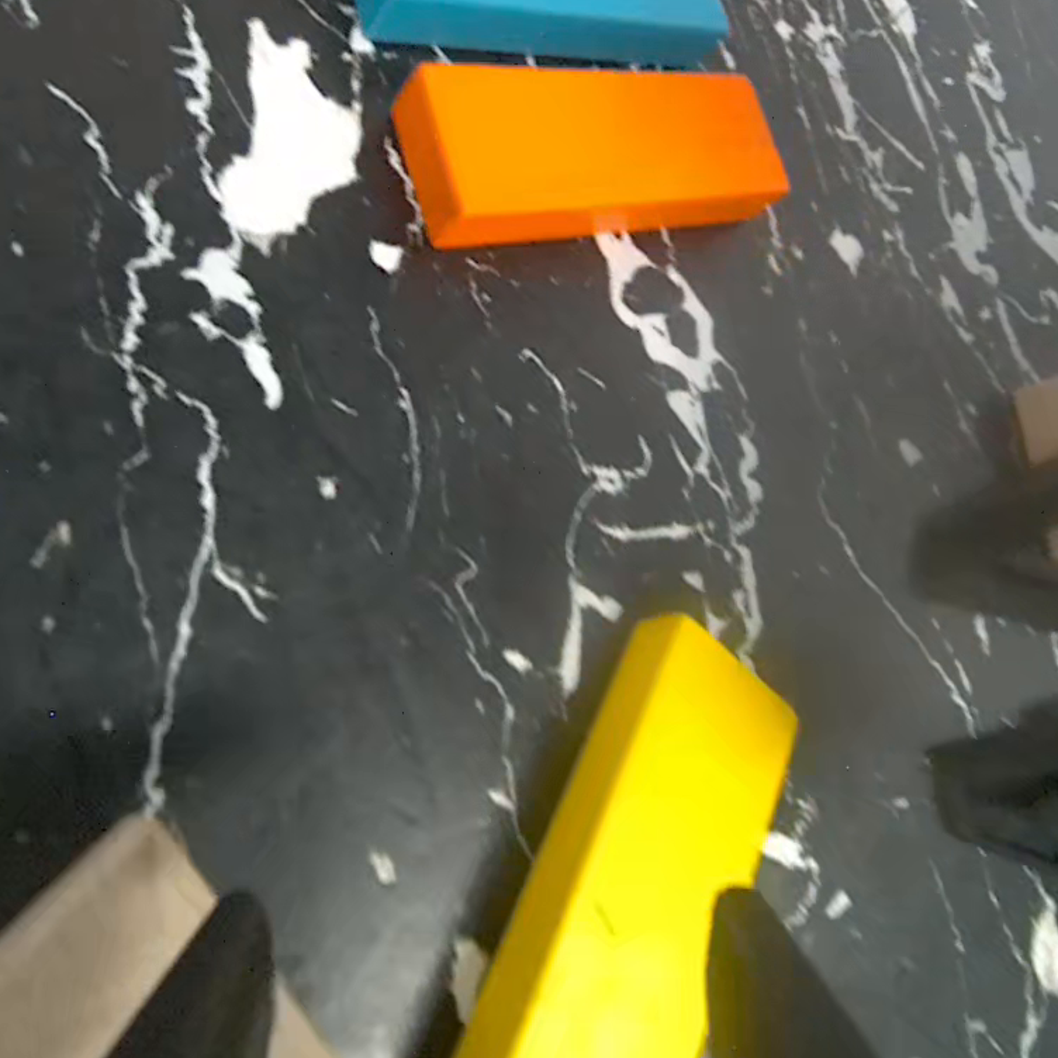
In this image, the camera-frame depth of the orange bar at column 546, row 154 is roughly 180 mm.
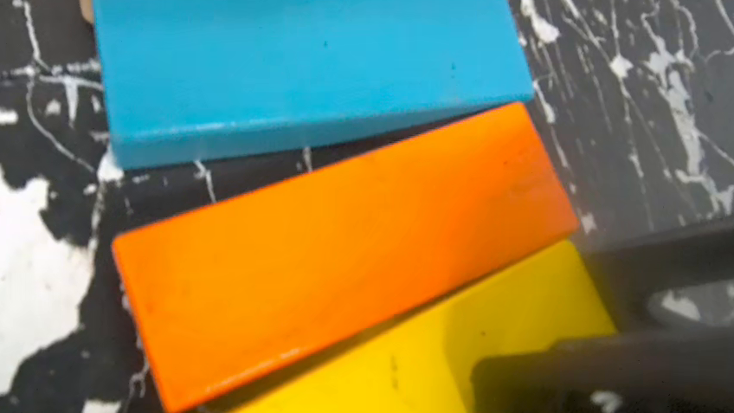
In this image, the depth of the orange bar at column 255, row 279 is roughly 91 mm.
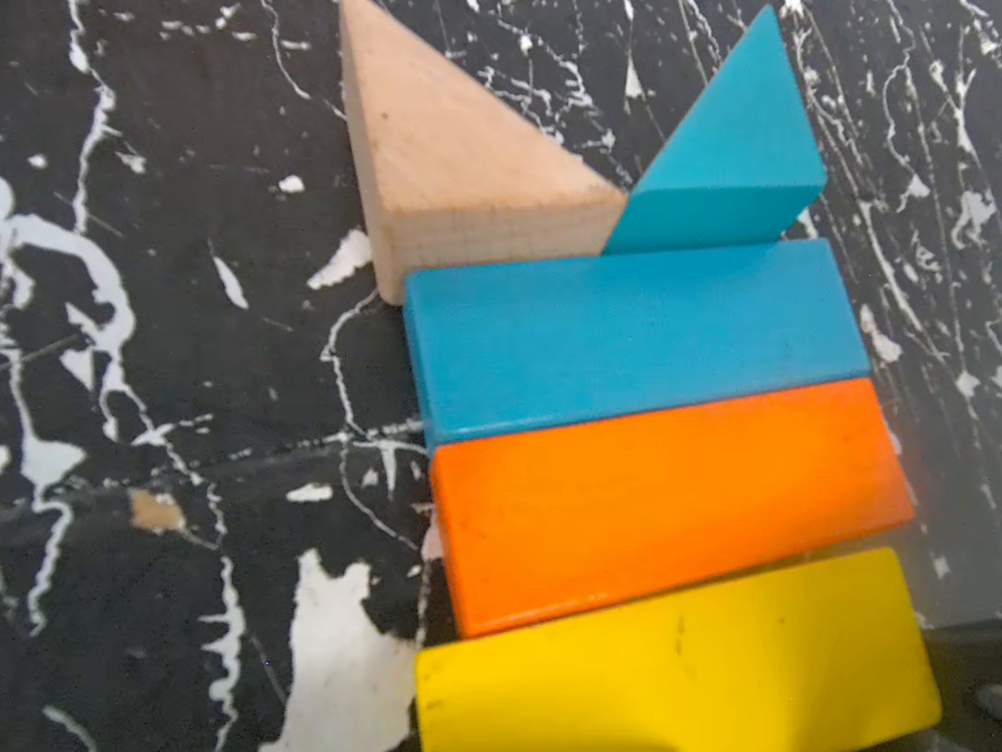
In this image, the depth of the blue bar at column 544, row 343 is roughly 94 mm.
